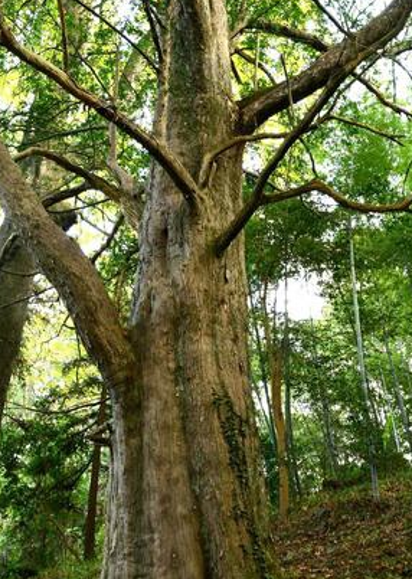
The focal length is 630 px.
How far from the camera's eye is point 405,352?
19.8m

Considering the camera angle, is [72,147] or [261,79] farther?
[261,79]

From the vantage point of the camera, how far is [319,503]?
422 inches

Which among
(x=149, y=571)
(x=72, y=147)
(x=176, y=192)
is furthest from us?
(x=72, y=147)

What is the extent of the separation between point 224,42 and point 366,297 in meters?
9.29

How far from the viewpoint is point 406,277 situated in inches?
534

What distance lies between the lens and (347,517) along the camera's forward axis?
28.9ft

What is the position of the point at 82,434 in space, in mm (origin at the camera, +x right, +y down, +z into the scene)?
(-1480, 1631, 7844)

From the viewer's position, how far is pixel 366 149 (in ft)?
28.4

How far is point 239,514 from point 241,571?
9.6 inches

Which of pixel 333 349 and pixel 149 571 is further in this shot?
pixel 333 349

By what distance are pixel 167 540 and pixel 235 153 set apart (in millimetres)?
2496

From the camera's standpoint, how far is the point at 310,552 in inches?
272

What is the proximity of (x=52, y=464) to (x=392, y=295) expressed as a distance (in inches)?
443

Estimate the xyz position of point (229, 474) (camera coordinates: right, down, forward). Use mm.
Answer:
(109, 943, 3680)

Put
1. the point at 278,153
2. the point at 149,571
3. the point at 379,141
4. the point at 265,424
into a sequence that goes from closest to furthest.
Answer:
the point at 278,153, the point at 149,571, the point at 379,141, the point at 265,424

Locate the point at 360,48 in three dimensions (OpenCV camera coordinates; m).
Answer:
(0.98, -1.52, 3.81)

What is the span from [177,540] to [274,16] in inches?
169

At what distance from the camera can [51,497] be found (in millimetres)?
8839

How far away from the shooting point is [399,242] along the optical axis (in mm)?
10710

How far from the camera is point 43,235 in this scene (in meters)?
3.40

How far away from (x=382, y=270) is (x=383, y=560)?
7530 mm
